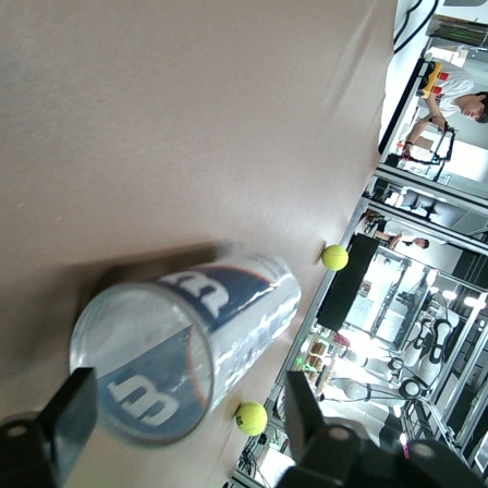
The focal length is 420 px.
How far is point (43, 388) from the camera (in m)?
0.20
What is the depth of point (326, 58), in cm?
39.6
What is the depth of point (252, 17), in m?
0.23
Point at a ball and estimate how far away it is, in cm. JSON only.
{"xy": [251, 414], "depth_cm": 87.4}
